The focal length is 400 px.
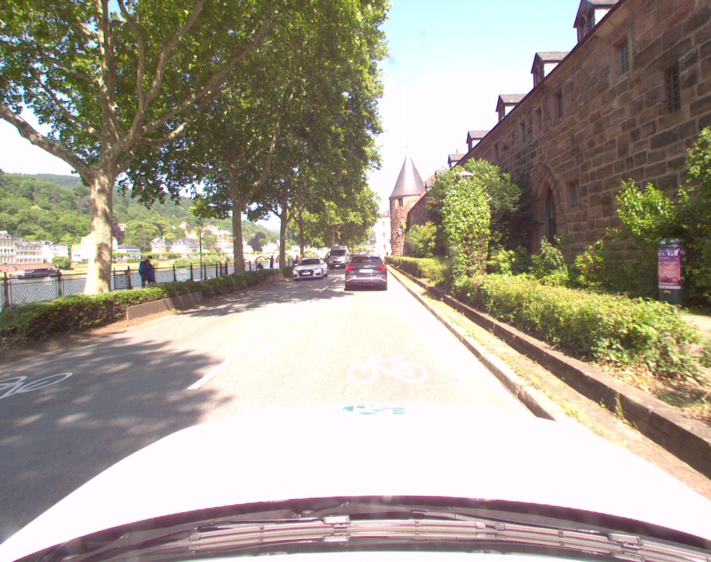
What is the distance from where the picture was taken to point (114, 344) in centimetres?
796

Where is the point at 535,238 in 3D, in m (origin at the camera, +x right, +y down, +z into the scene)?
(9.21, -2.14, 20.12)

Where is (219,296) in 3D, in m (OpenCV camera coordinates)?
(-5.52, 0.57, 16.78)

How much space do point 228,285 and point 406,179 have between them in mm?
60560

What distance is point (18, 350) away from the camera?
7415 millimetres

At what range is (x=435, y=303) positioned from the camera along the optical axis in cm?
1083

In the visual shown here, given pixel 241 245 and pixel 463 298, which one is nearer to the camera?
pixel 463 298

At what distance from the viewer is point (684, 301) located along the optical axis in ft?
26.6

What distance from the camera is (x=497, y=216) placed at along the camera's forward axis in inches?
773

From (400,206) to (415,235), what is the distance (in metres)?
32.6

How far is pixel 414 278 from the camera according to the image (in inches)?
739

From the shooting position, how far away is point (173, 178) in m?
31.9

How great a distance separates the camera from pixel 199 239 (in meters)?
23.7

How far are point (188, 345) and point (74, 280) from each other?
1239 centimetres

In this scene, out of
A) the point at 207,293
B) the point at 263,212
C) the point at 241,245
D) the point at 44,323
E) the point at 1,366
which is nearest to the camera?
the point at 1,366

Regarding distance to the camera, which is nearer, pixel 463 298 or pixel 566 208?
pixel 463 298

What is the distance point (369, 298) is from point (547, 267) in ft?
23.0

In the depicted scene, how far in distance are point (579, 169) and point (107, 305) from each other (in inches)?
646

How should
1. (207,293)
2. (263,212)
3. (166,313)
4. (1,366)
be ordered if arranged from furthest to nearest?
(263,212) > (207,293) > (166,313) > (1,366)

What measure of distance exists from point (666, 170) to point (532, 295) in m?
8.69

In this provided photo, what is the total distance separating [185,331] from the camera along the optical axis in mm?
9020

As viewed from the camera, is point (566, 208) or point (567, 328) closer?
point (567, 328)

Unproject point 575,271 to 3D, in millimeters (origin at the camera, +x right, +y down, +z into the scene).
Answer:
(7656, -353, 13751)
